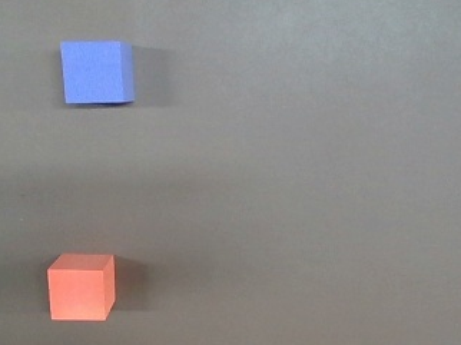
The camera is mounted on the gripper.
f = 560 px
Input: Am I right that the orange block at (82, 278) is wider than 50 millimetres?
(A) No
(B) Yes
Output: B
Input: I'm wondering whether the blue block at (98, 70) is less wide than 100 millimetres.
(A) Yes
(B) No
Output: A
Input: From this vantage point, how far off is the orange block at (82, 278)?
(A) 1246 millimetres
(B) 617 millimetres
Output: B
